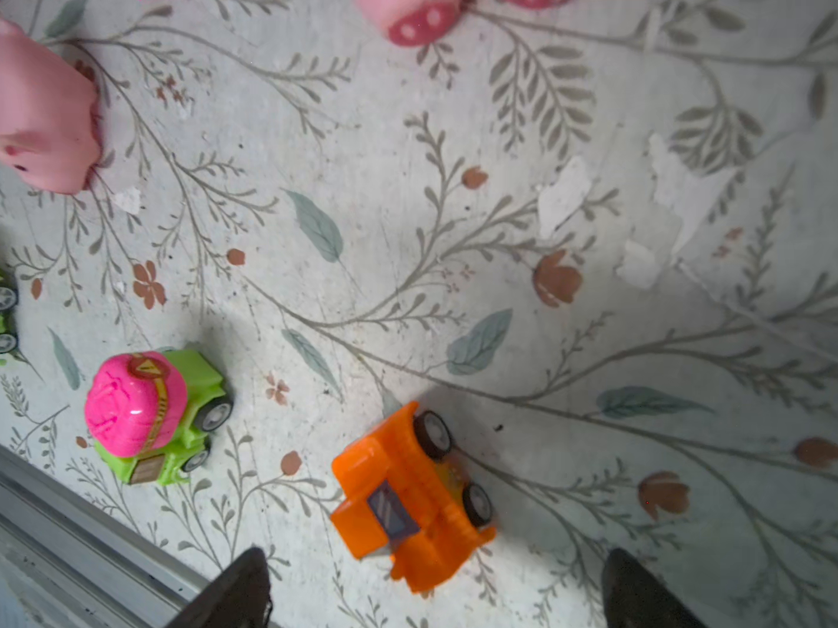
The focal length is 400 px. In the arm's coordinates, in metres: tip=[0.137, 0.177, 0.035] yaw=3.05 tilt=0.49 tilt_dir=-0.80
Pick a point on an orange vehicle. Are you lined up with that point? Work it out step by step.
Orange vehicle: at (415, 508)
Where the gripper would land: (438, 557)
Gap right in the image ≈ -0.006 m
Gap up in the image ≈ 0.011 m
Image right, in the arm's axes = (cos(yaw), sin(yaw)) = (cos(3.05), sin(3.05)) = (-0.996, 0.091)
Image up, in the arm's axes = (-sin(yaw), cos(yaw)) = (-0.091, -0.996)
Move = gap right * image right + gap up * image up = -0.006 * (-0.996, 0.091) + 0.011 * (-0.091, -0.996) = (0.005, -0.012) m
New position = tip + move = (0.137, 0.177) + (0.005, -0.012) = (0.142, 0.165) m
Distance to move = sqrt(0.005^2 + (-0.012)^2) = 0.013 m
Lined up (within 0.02 m)? 0.013 < 0.02, so yes
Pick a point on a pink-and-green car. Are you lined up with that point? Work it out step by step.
Pink-and-green car: at (159, 401)
Where the gripper would land: (438, 557)
Gap right in the image ≈ -0.091 m
Gap up in the image ≈ 0.029 m
Image right, in the arm's axes = (cos(yaw), sin(yaw)) = (cos(3.05), sin(3.05)) = (-0.996, 0.091)
Image up, in the arm's axes = (-sin(yaw), cos(yaw)) = (-0.091, -0.996)
Move = gap right * image right + gap up * image up = -0.091 * (-0.996, 0.091) + 0.029 * (-0.091, -0.996) = (0.088, -0.037) m
New position = tip + move = (0.137, 0.177) + (0.088, -0.037) = (0.225, 0.140) m
Distance to move = sqrt(0.088^2 + (-0.037)^2) = 0.095 m
Lined up (within 0.02 m)? 0.095 >= 0.02, so no
